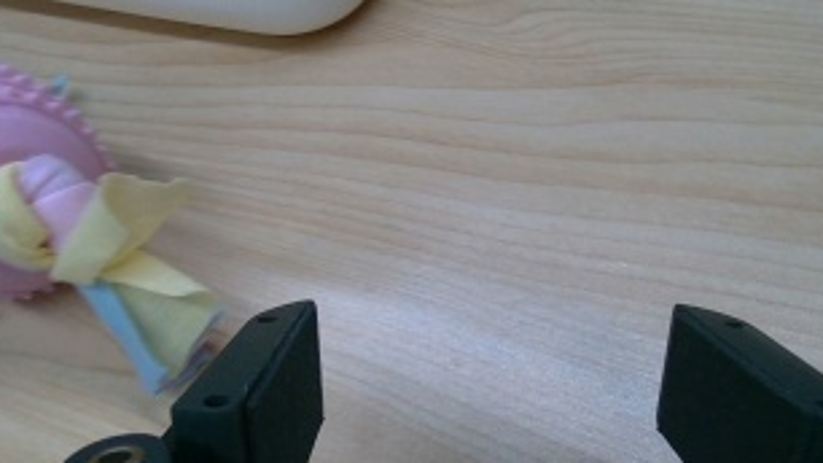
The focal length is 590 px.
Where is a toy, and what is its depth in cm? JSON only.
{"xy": [9, 216], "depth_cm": 11.8}
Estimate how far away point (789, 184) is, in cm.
15.3
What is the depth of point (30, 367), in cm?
14.8
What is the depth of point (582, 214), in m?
0.15
